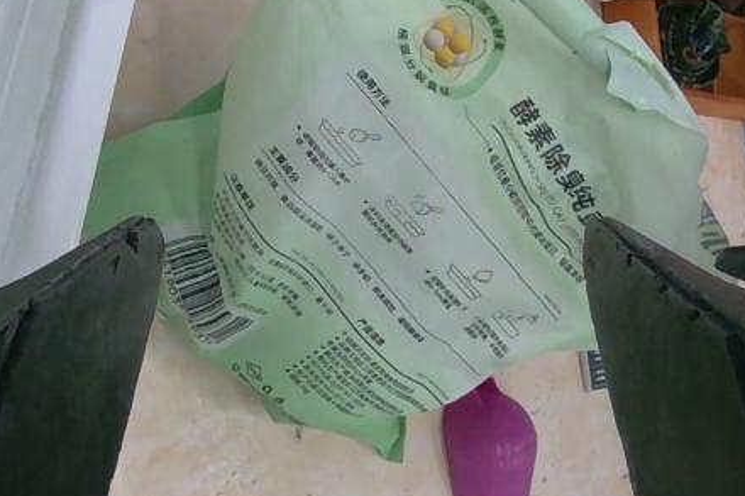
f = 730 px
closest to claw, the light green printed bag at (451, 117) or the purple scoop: The light green printed bag
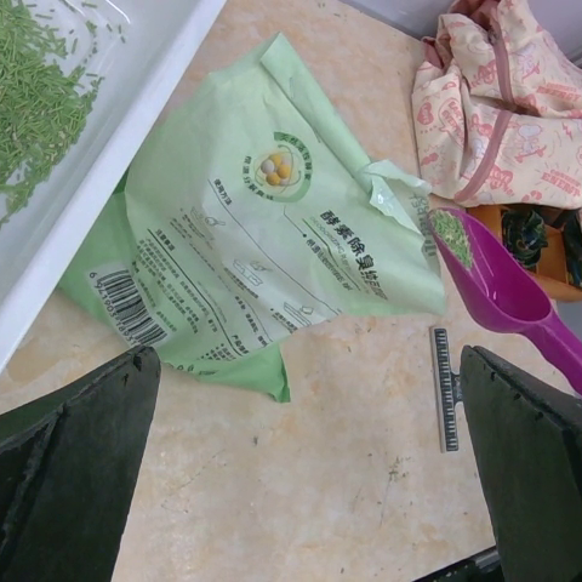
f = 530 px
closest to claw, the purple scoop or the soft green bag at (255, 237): The soft green bag
